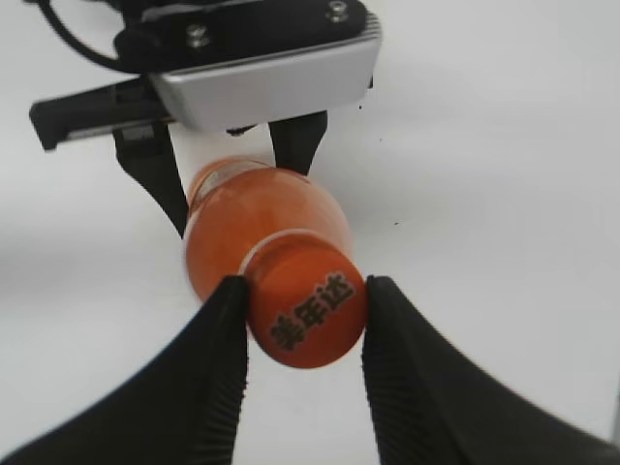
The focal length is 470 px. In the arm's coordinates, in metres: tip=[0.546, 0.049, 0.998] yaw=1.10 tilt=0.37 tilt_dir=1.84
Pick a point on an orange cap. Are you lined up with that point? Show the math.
Orange cap: at (308, 305)
Spot straight below the gripper: (307, 314)
Gap right in the picture ~ -0.003 m
Gap up in the picture ~ 0.005 m
Picture right, in the arm's axes = (cos(yaw), sin(yaw)) = (cos(1.10), sin(1.10)) = (0.454, 0.891)
Picture up, in the arm's axes = (-sin(yaw), cos(yaw)) = (-0.891, 0.454)
Move = gap right * picture right + gap up * picture up = -0.003 * (0.454, 0.891) + 0.005 * (-0.891, 0.454) = (-0.006, 0.000) m
New position = tip + move = (0.546, 0.049) + (-0.006, 0.000) = (0.540, 0.049) m
Length of the move = sqrt((-0.006)**2 + 0.000**2) = 0.006 m
Lined up (within 0.02 m)? 0.006 < 0.02, so yes
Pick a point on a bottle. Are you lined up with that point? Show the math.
Bottle: at (263, 223)
Spot straight below the gripper: (307, 314)
Gap right in the picture ~ -0.005 m
Gap up in the picture ~ 0.019 m
Picture right, in the arm's axes = (cos(yaw), sin(yaw)) = (cos(1.10), sin(1.10)) = (0.454, 0.891)
Picture up, in the arm's axes = (-sin(yaw), cos(yaw)) = (-0.891, 0.454)
Move = gap right * picture right + gap up * picture up = -0.005 * (0.454, 0.891) + 0.019 * (-0.891, 0.454) = (-0.019, 0.004) m
New position = tip + move = (0.546, 0.049) + (-0.019, 0.004) = (0.527, 0.053) m
Length of the move = sqrt((-0.019)**2 + 0.004**2) = 0.019 m
Lined up (within 0.02 m)? 0.019 < 0.02, so yes
